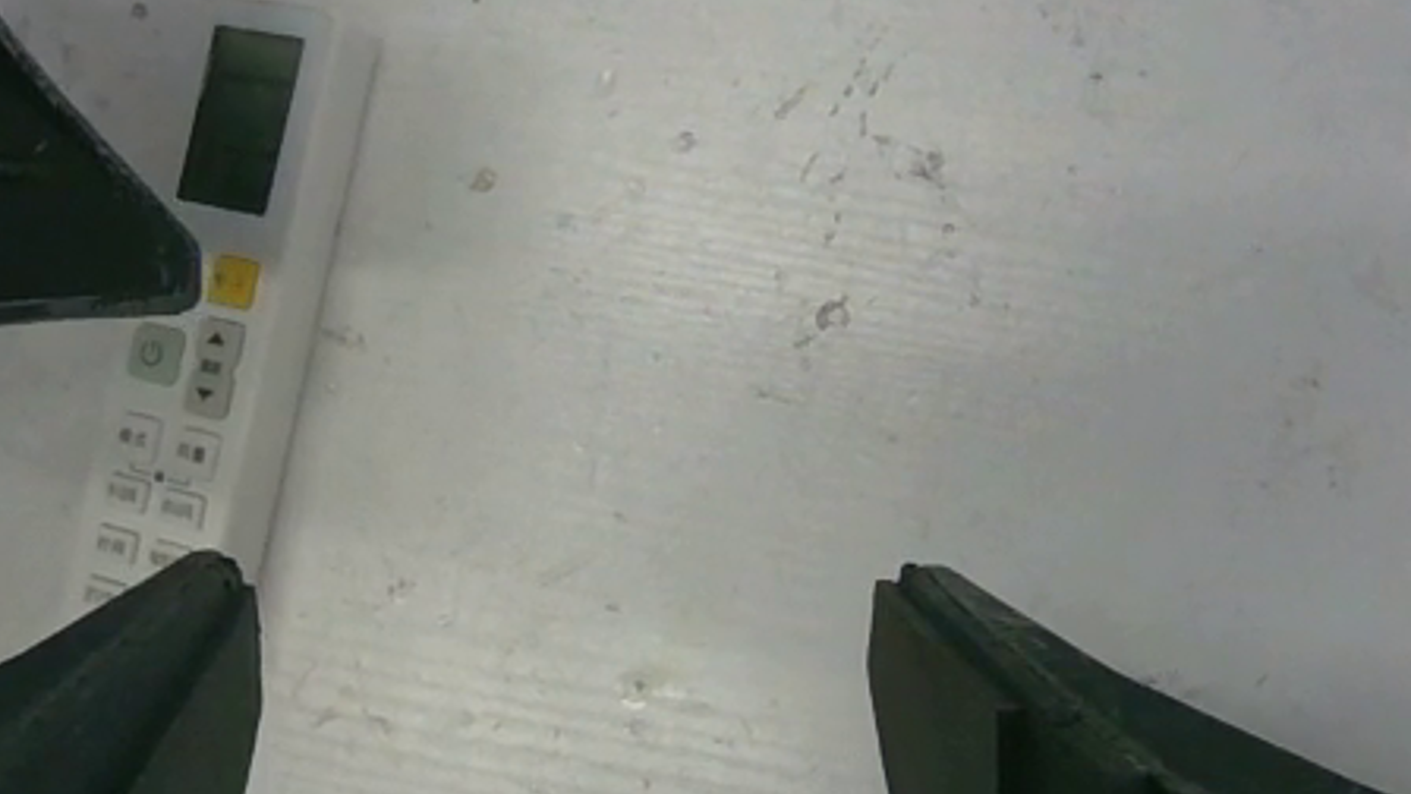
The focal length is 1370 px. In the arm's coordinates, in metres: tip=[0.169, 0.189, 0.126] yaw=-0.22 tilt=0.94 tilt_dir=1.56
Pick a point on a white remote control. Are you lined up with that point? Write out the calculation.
White remote control: pixel (203, 392)
Where the gripper would land if lowered straight down: (743, 527)
Offset right in the picture ≈ -0.107 m
Offset up in the picture ≈ 0.026 m
Picture right, in the arm's axes = (cos(yaw), sin(yaw)) = (cos(-0.22), sin(-0.22)) = (0.976, -0.218)
Picture up, in the arm's axes = (-sin(yaw), cos(yaw)) = (0.218, 0.976)
Move = offset right × picture right + offset up × picture up = -0.107 × (0.976, -0.218) + 0.026 × (0.218, 0.976) = (-0.099, 0.049) m
Goal = tip + move = (0.169, 0.189) + (-0.099, 0.049) = (0.070, 0.238) m
Distance to move = √((-0.099)² + 0.049²) = 0.110 m
Lined up (within 0.02 m)? 0.110 ≥ 0.02, so no
